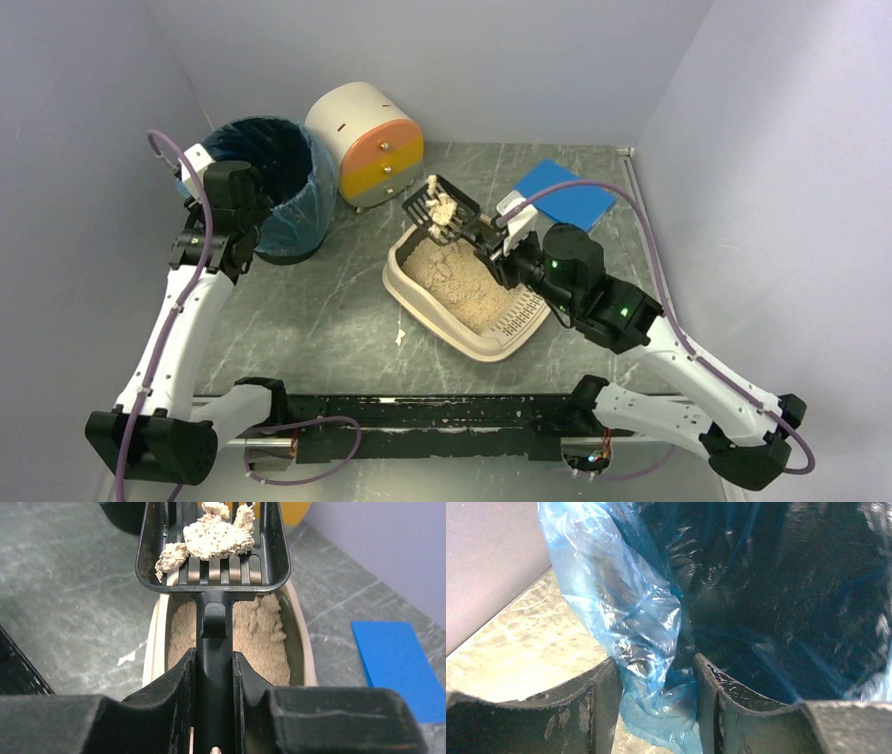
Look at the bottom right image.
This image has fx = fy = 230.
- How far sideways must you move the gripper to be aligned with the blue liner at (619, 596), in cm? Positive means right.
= -2.0
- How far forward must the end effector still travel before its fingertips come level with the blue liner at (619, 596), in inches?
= 0.3
